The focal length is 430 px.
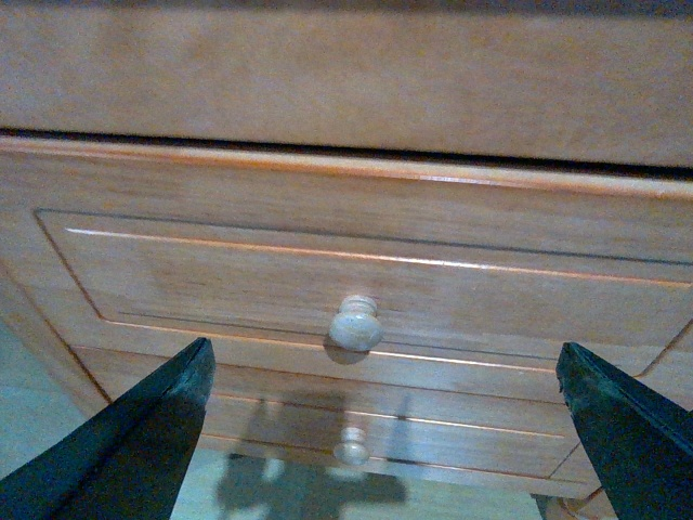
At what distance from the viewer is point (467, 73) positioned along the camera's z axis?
119 mm

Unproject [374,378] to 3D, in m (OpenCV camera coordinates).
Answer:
(0.015, 0.061, 0.234)

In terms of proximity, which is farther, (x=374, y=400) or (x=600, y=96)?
(x=374, y=400)

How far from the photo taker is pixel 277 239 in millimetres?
170

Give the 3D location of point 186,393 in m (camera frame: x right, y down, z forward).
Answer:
(-0.032, 0.025, 0.086)

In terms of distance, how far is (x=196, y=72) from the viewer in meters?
0.129

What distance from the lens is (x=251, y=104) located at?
13.4 cm

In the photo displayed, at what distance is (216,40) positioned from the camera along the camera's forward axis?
123mm

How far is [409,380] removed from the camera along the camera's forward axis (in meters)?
0.231

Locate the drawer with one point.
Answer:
(216, 271)

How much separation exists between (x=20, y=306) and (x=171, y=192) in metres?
0.139

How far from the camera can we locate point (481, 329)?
0.628 feet

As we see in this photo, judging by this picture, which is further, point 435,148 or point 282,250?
point 282,250

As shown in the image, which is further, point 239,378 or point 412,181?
point 239,378

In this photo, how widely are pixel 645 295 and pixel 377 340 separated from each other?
107mm

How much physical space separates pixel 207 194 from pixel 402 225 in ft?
0.238

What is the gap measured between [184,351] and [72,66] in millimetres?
106

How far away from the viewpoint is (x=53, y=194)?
17.1 cm
